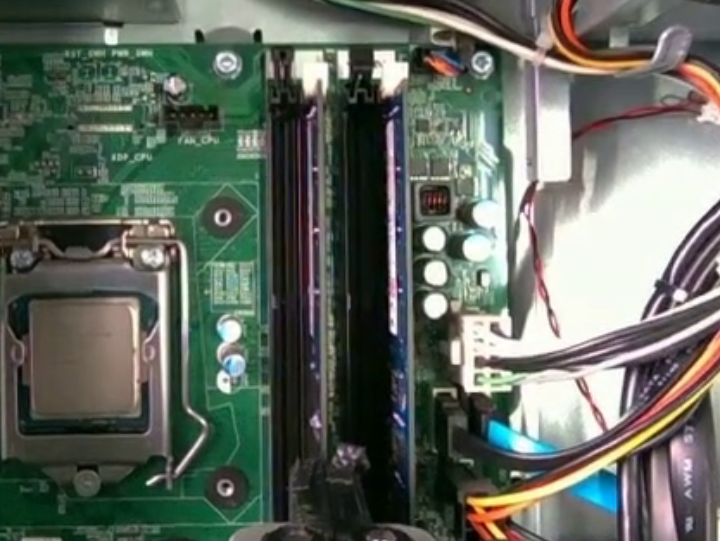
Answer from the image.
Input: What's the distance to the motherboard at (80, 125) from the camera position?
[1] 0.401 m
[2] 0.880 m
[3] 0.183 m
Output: [3]
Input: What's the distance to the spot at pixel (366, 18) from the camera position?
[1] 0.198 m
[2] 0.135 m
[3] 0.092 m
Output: [1]
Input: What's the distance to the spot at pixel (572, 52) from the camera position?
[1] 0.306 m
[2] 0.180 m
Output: [2]
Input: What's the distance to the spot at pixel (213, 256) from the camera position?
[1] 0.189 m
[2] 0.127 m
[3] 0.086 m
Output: [1]
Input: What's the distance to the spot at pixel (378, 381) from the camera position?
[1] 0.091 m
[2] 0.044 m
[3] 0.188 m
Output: [3]
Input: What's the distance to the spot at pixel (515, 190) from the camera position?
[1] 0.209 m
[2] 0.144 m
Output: [1]
